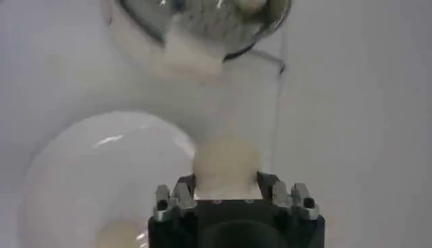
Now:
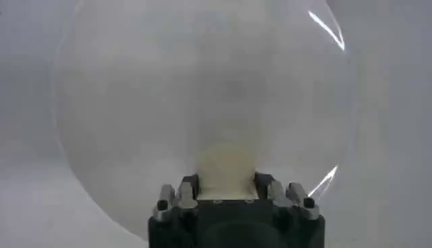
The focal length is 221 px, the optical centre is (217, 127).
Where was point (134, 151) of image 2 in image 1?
[65, 224]
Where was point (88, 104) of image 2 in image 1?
[43, 194]
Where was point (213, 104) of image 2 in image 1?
[124, 198]
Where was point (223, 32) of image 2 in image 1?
[138, 156]
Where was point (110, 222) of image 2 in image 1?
out of view
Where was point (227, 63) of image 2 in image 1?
[137, 174]
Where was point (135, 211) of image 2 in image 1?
out of view
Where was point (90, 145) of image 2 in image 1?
[36, 220]
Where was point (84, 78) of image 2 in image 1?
[45, 178]
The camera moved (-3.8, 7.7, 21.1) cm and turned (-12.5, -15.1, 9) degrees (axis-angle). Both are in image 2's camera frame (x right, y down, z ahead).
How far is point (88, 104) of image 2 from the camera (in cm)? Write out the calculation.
In image 1: (43, 194)
Lens distortion: small
With the camera's turn undone = (43, 194) rotated by (12.5, 15.1, -9) degrees = (134, 156)
Disparity in y = 156 - 104 = 52 px
Pixels from centre = 156 - 127 = 29 px
Depth = (focal length * move down - pixels from centre * move ahead) / disparity = (221 * 7.7 - 29 * 21.1) / 52 = (1701.7 - 611.9) / 52 = 1089.8 / 52 = 21.0 cm
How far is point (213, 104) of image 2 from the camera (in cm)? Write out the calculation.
In image 1: (124, 198)
Lens distortion: small
With the camera's turn undone = (124, 198) rotated by (12.5, 15.1, -9) degrees = (197, 152)
Disparity in y = 152 - 104 = 48 px
Pixels from centre = 152 - 127 = 25 px
Depth = (focal length * move down - pixels from centre * move ahead) / disparity = (221 * 7.7 - 25 * 21.1) / 48 = (1701.7 - 527.5) / 48 = 1174.2 / 48 = 24.5 cm
